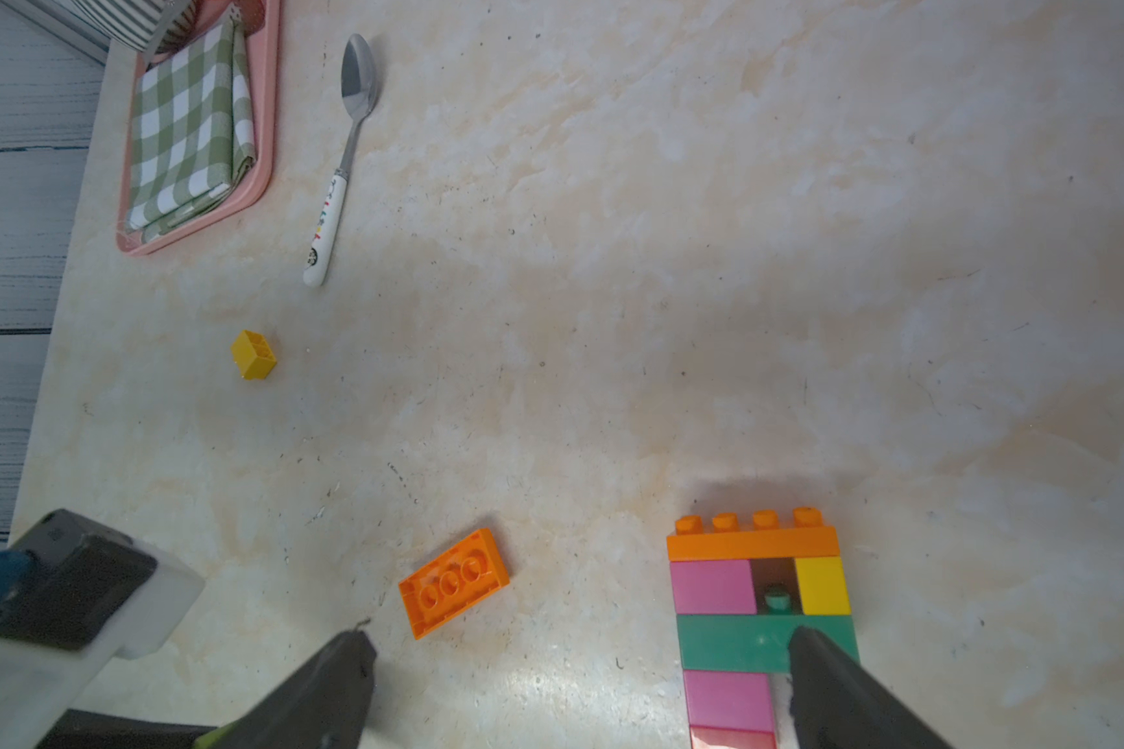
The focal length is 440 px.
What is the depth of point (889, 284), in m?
0.193
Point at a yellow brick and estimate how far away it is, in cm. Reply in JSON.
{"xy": [255, 354], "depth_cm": 32.7}
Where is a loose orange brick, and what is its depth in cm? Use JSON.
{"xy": [453, 582], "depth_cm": 24.6}
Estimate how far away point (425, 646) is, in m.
0.255
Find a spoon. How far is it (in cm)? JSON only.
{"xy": [344, 161], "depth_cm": 33.4}
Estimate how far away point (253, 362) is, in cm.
32.9
